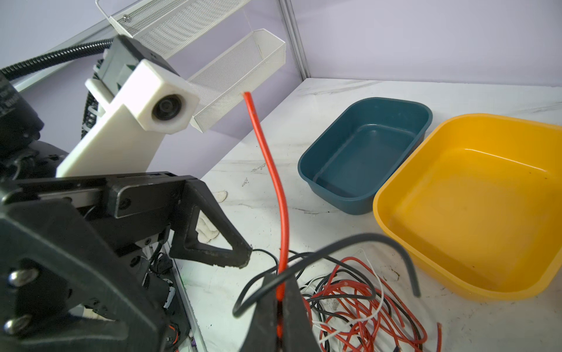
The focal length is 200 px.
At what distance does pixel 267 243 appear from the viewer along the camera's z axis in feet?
1.273

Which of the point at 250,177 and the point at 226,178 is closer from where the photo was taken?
the point at 250,177

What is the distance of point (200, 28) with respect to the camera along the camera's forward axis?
0.436 m

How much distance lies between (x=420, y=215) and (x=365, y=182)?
102mm

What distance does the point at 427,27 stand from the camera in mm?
452

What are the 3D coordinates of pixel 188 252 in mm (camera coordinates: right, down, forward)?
(-76, 65, 167)

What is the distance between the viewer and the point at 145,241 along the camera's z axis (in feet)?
0.530

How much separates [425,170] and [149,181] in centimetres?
39.7

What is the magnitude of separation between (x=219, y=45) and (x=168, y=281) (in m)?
0.588

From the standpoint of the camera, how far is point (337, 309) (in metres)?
0.276

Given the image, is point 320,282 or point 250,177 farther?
point 250,177

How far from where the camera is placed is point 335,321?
26.8 cm

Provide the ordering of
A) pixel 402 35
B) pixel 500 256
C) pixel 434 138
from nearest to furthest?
pixel 500 256 < pixel 434 138 < pixel 402 35

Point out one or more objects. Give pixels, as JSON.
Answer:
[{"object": "black cable", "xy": [334, 246]}, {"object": "red cable", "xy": [275, 182]}]

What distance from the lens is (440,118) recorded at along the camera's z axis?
40.8cm

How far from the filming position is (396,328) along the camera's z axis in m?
0.239

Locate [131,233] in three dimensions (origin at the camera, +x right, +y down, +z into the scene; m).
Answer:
(-0.107, 0.044, 0.145)

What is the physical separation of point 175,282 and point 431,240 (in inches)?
18.44
